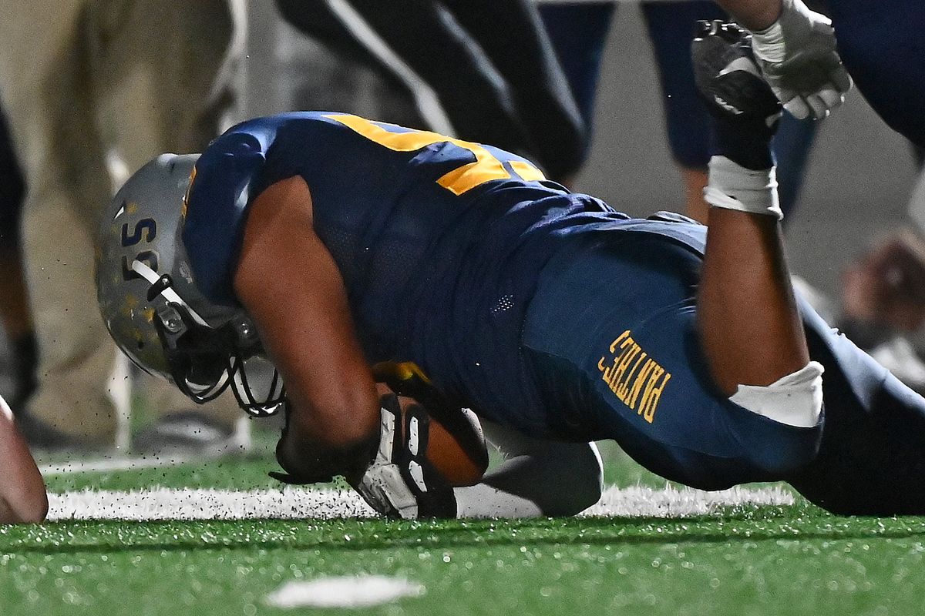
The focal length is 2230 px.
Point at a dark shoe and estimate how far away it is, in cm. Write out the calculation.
Pixel: (190, 436)
Opposite edges: (134, 436), (249, 438)
Size in pixels = √((249 - 134)² + (438 - 436)²) = 115 px
Physical size ≈ 23.8 cm
Distance = focal length × physical size / size in pixels = 2230 × 23.8 / 115 = 461.5 cm
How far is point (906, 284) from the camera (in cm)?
555.0
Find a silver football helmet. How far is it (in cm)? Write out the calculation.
Pixel: (174, 296)
Opposite edges: (119, 191), (255, 415)
Size in pixels = √((255 - 119)² + (415 - 191)²) = 262 px
Physical size ≈ 42.5 cm
Distance = focal length × physical size / size in pixels = 2230 × 42.5 / 262 = 361.7 cm
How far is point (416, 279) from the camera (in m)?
3.311
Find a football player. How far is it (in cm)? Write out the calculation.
Pixel: (502, 316)
Opposite edges: (102, 245), (924, 400)
Size in pixels = √((924 - 102)² + (400 - 245)²) = 836 px
Physical size ≈ 124.8 cm
Distance = focal length × physical size / size in pixels = 2230 × 124.8 / 836 = 332.9 cm
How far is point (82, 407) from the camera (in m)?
4.680
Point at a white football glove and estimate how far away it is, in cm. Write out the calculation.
Pixel: (404, 468)
Opposite edges: (389, 394), (415, 518)
Size in pixels = √((415 - 389)² + (518 - 394)²) = 127 px
Physical size ≈ 19.0 cm
Distance = focal length × physical size / size in pixels = 2230 × 19.0 / 127 = 333.6 cm
